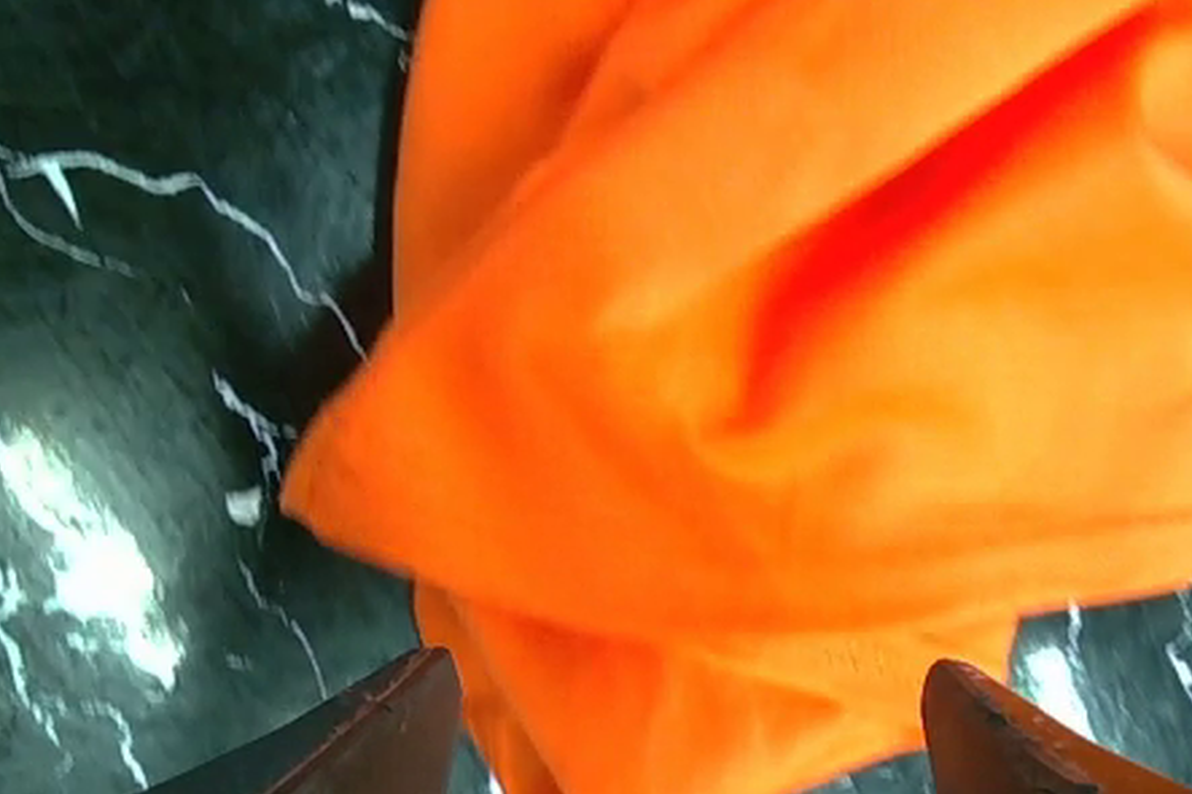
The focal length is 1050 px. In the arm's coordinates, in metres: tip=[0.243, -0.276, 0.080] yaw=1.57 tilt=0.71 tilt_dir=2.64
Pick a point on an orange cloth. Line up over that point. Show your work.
Orange cloth: pixel (851, 238)
Where the gripper would land: (625, 629)
Gap right in the image ≈ 0.042 m
Gap up in the image ≈ 0.064 m
Image right, in the arm's axes = (cos(yaw), sin(yaw)) = (cos(1.57), sin(1.57)) = (0.001, 1.000)
Image up, in the arm's axes = (-sin(yaw), cos(yaw)) = (-1.000, 0.001)
Move = gap right * image right + gap up * image up = 0.042 * (0.001, 1.000) + 0.064 * (-1.000, 0.001) = (-0.064, 0.042) m
Target = tip + move = (0.243, -0.276) + (-0.064, 0.042) = (0.179, -0.234) m
Distance to move = sqrt((-0.064)^2 + 0.042^2) = 0.077 m
Already lined up (within 0.02 m)? 0.077 >= 0.02, so no
